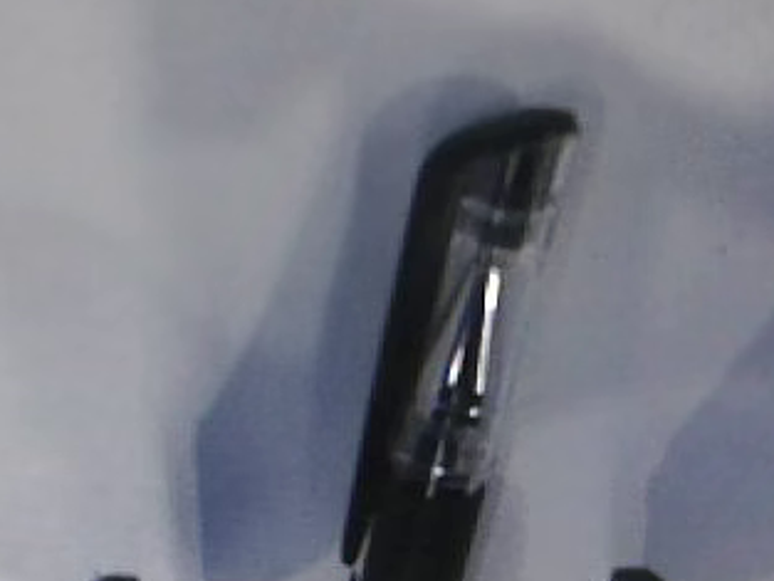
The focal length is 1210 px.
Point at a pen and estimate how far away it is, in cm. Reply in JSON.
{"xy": [488, 184], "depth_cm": 10.9}
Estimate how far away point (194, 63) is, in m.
0.112
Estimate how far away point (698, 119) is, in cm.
11.1
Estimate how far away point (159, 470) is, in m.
0.131
